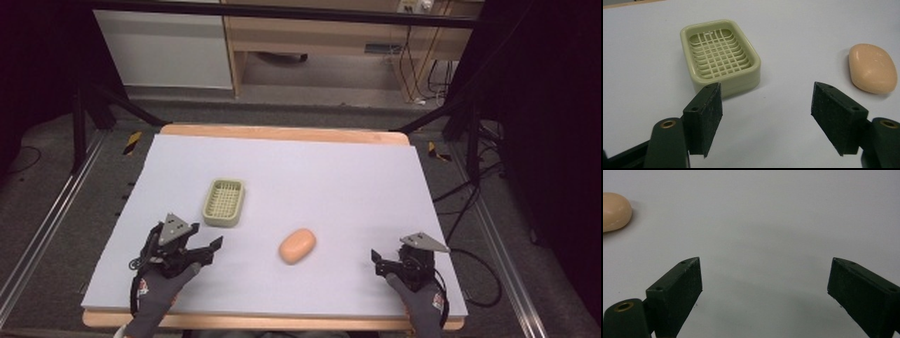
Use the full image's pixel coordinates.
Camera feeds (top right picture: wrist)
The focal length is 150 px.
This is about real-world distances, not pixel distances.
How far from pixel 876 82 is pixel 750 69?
0.158m

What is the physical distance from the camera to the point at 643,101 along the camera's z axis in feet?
0.589

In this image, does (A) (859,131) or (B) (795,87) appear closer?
(A) (859,131)

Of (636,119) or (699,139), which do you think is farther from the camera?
(636,119)

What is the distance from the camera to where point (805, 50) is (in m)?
0.253

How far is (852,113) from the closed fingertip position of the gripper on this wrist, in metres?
0.059

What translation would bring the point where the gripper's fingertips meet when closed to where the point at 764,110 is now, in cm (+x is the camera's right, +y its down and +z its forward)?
(0.6, 2.3, 6.6)

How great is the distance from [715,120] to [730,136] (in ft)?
0.255

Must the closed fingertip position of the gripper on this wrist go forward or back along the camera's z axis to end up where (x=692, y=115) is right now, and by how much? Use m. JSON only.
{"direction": "back", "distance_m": 0.046}

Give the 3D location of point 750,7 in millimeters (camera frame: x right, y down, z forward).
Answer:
(-1, -171, 337)

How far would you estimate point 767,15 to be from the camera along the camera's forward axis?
0.317m

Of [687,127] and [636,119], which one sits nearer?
[687,127]

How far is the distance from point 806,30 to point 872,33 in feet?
0.429

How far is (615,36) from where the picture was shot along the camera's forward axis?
9.96 inches

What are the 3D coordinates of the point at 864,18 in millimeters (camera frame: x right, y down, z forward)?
(247, -143, 329)

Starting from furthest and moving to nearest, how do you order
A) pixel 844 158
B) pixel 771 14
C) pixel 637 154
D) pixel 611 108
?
pixel 771 14, pixel 611 108, pixel 844 158, pixel 637 154

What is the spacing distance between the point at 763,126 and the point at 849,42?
0.230 m

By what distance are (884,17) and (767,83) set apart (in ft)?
1.100

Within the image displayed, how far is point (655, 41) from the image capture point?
0.250 meters

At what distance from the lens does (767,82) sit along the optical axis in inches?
8.11

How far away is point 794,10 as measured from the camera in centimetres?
33.7

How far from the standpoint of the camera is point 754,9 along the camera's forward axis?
33.2cm

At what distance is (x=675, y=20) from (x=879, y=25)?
1.353ft

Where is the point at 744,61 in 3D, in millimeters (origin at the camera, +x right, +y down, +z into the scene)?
(-10, -31, 204)

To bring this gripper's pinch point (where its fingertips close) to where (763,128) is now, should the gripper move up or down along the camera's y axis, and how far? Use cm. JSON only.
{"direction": "down", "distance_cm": 4.1}

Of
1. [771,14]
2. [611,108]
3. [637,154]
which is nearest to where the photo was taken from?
[637,154]

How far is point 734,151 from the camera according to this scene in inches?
5.89
